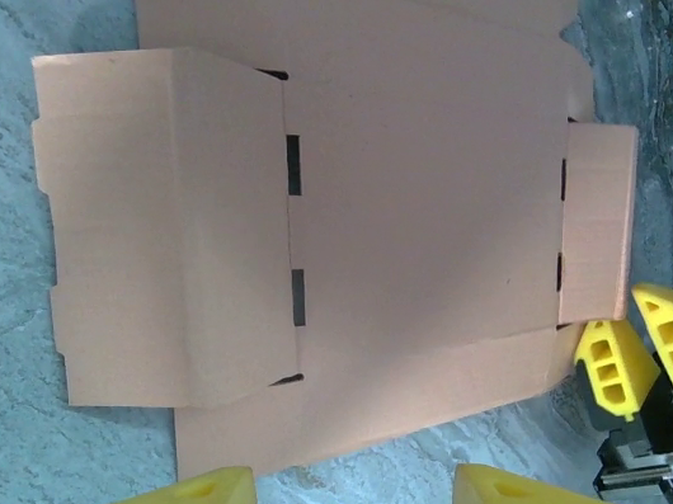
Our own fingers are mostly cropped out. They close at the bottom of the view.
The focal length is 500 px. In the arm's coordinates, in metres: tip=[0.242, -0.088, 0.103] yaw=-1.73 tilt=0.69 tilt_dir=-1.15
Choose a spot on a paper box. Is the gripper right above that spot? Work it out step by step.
Paper box: pixel (415, 229)
Spot straight below the gripper: (222, 405)
Error right in the image ≈ 0.084 m
Error up in the image ≈ 0.056 m
Image right, in the arm's axes = (cos(yaw), sin(yaw)) = (cos(-1.73), sin(-1.73)) = (-0.159, -0.987)
Image up, in the arm's axes = (-sin(yaw), cos(yaw)) = (0.987, -0.159)
Move = error right × image right + error up × image up = 0.084 × (-0.159, -0.987) + 0.056 × (0.987, -0.159) = (0.042, -0.092) m
Goal = tip + move = (0.242, -0.088) + (0.042, -0.092) = (0.284, -0.180) m
Length of the move = √(0.042² + (-0.092)²) = 0.101 m
Lined up (within 0.02 m)? 0.101 ≥ 0.02, so no
